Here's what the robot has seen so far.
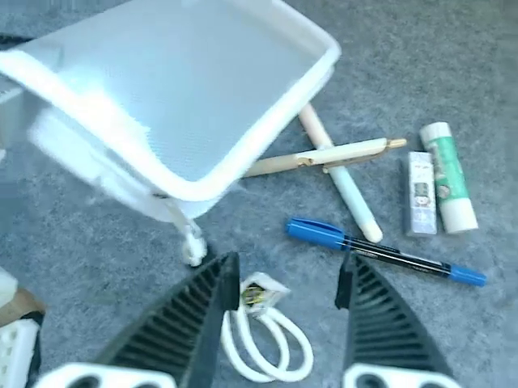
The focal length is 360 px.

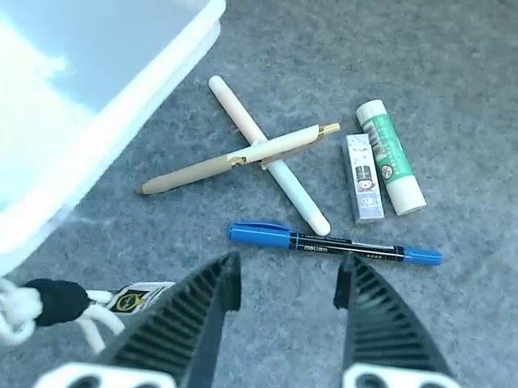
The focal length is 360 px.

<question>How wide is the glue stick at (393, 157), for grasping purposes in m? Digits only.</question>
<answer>0.019</answer>
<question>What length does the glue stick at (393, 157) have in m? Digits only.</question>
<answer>0.083</answer>
